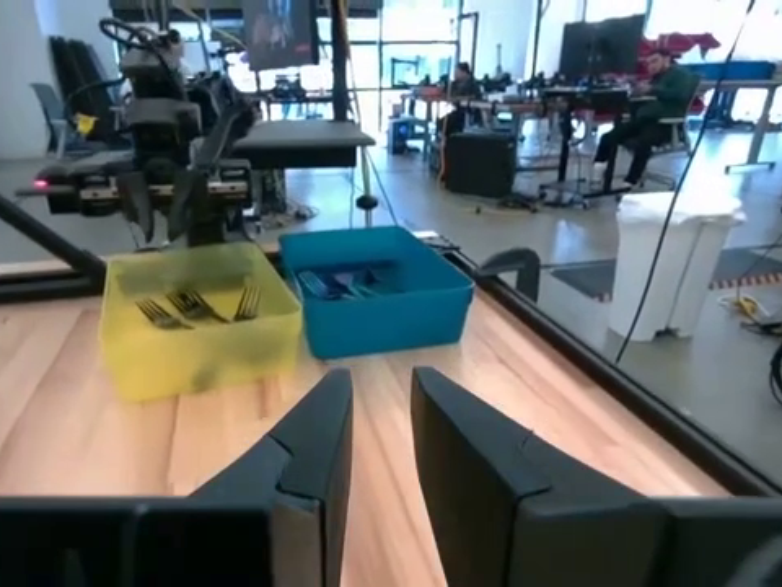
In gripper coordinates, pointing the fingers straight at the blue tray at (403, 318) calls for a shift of 5.5 cm right and 15.7 cm down.
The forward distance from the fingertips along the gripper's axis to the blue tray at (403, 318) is 40.7 cm.
